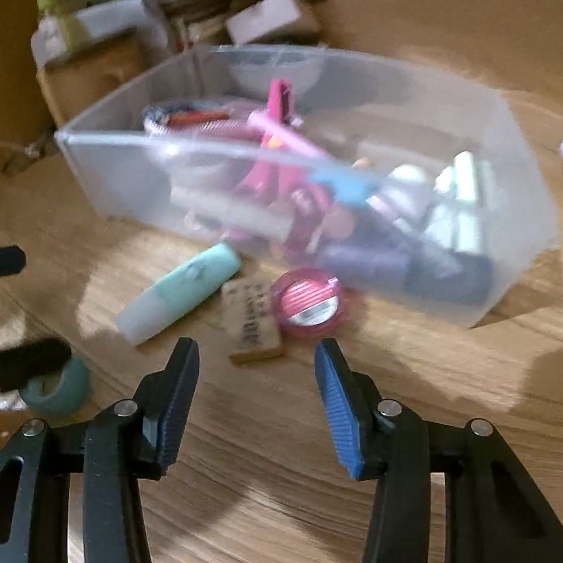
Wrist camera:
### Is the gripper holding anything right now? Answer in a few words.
No, its jaws are empty.

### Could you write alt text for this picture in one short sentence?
An open black gripper faces a few small items in front of a clear plastic bin on a wooden surface.

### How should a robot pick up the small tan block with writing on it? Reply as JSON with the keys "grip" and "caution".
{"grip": "pinch it gently by two opposite sides", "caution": "avoid knocking the round pink item right beside it"}

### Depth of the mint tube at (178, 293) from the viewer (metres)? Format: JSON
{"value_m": 0.154}

